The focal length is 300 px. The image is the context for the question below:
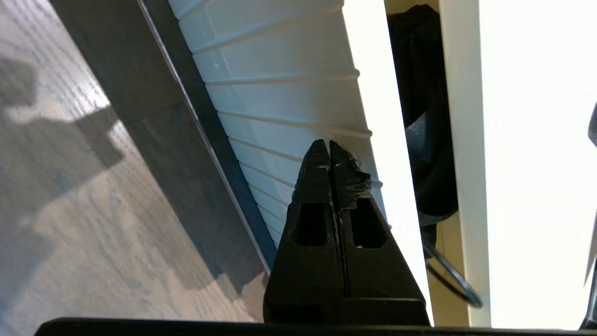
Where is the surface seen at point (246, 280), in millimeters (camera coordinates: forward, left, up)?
(596, 105, -221)

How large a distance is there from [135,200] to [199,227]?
0.115 meters

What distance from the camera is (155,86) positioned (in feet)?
1.456

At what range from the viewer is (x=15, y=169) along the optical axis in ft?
1.219

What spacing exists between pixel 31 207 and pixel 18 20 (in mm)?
227

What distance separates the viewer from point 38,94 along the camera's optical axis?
0.371m

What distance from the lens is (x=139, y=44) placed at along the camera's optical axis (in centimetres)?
42.2

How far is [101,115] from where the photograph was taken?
0.412m

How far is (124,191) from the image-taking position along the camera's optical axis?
0.444 meters

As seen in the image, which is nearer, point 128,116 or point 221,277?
point 128,116

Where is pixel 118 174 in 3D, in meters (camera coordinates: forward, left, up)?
(0.436, 0.264, -0.007)

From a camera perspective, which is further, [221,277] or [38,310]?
[221,277]

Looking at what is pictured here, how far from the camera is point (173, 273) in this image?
508mm

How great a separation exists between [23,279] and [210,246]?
0.823 feet

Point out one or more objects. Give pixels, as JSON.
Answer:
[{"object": "dark mass", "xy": [419, 116]}]

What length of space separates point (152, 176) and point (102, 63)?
6.71 inches

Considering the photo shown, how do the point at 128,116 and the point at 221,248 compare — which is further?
the point at 221,248

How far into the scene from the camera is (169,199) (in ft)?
1.589
